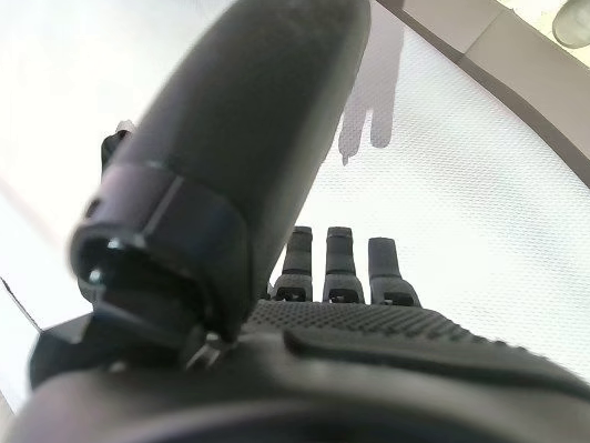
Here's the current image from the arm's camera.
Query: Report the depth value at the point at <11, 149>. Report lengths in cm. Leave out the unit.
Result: 42.6
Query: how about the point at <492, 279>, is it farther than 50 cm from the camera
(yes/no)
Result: No.
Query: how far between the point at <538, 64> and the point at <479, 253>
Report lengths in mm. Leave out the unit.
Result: 233
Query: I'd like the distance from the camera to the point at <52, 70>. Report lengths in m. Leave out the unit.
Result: 0.373
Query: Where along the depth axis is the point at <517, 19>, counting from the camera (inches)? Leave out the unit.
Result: 14.1
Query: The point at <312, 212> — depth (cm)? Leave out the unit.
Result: 29.0
